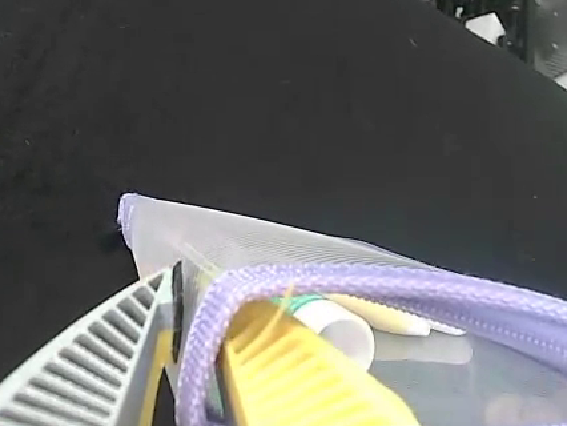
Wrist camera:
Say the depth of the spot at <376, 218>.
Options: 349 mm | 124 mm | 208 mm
349 mm
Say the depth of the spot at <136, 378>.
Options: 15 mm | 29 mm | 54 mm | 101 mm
101 mm
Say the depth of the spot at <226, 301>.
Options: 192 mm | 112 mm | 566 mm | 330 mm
112 mm
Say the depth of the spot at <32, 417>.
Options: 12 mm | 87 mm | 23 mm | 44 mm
87 mm
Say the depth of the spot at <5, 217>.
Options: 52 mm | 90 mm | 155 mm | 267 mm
267 mm
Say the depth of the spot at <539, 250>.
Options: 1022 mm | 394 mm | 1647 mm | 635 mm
394 mm
